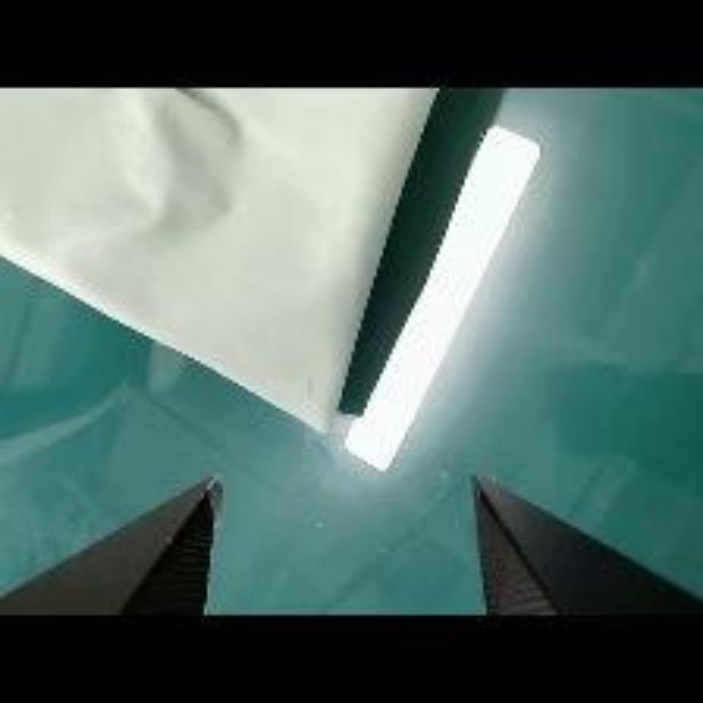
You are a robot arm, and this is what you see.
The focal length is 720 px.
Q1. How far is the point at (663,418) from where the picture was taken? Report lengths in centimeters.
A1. Roughly 24.7 cm from the viewpoint.

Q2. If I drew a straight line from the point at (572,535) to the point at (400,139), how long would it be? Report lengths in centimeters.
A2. Best guess: 16.3 cm.

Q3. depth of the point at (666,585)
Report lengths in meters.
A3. Its depth is about 0.115 m.

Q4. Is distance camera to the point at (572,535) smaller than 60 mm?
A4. no

